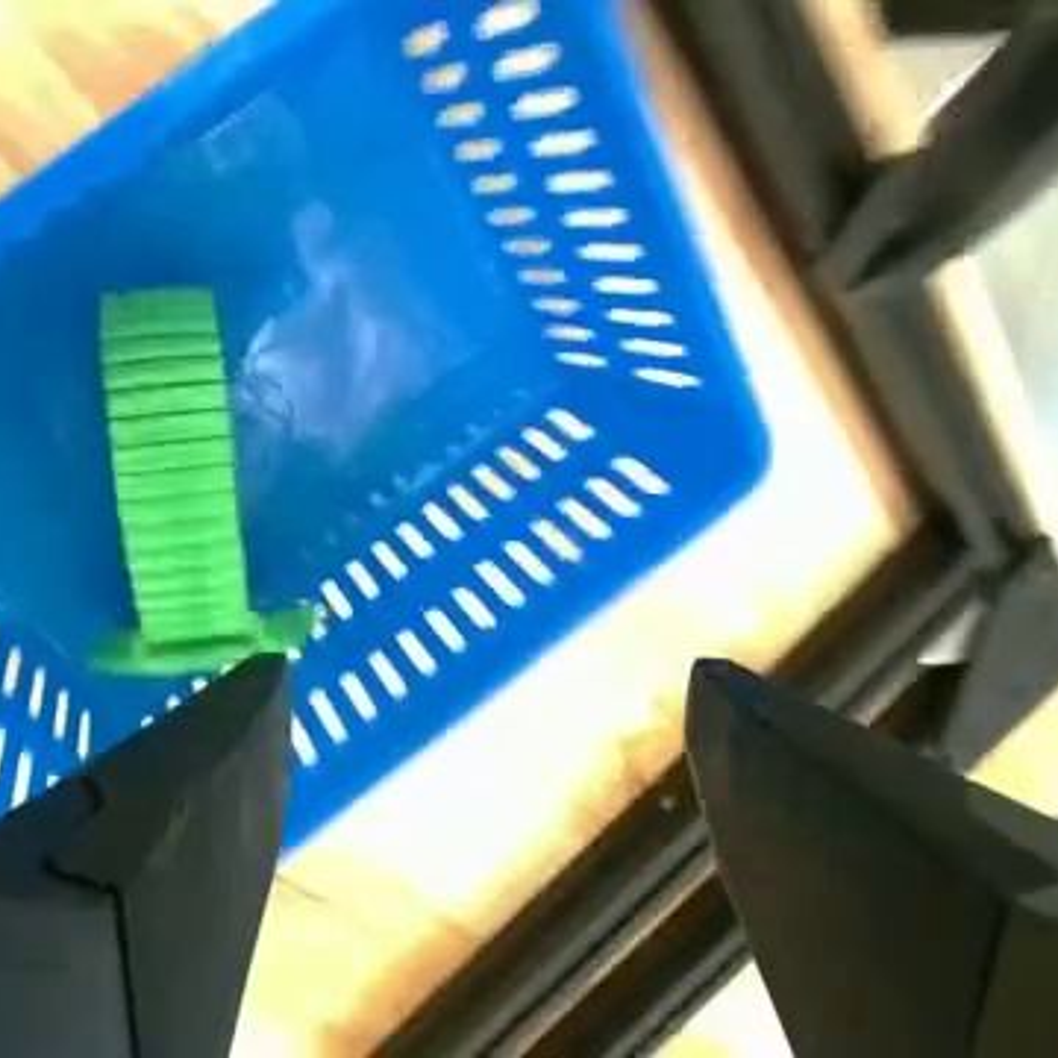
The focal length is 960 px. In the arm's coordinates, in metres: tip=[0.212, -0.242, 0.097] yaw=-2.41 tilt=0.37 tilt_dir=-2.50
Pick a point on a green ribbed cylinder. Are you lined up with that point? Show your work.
Green ribbed cylinder: at (166, 471)
Spot straight below the gripper: (271, 447)
Offset right in the image: about -0.027 m
Offset up in the image: about 0.009 m, after correcting for the viewing angle (in raw pixels, the point is below the landing spot)
Image right, in the arm's axes = (cos(yaw), sin(yaw)) = (cos(-2.41), sin(-2.41)) = (-0.744, -0.668)
Image up, in the arm's axes = (-sin(yaw), cos(yaw)) = (0.668, -0.744)
Move = offset right * image right + offset up * image up = -0.027 * (-0.744, -0.668) + 0.009 * (0.668, -0.744) = (0.026, 0.011) m
Goal = tip + move = (0.212, -0.242) + (0.026, 0.011) = (0.238, -0.231) m
Length of the move = sqrt(0.026^2 + 0.011^2) = 0.028 m
Lined up (within 0.02 m)? 0.028 >= 0.02, so no
